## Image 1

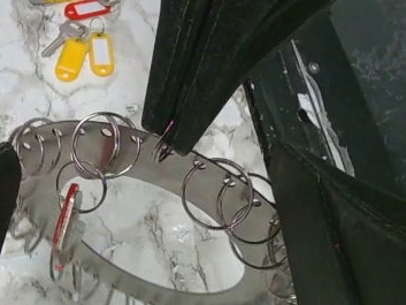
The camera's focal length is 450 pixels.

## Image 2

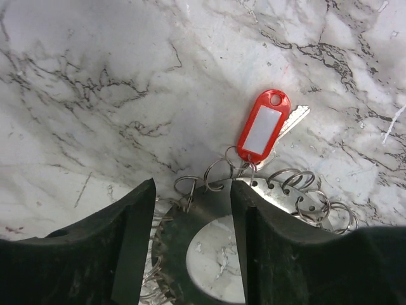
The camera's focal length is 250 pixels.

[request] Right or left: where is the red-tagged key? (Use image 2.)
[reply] right
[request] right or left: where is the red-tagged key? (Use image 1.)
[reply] left
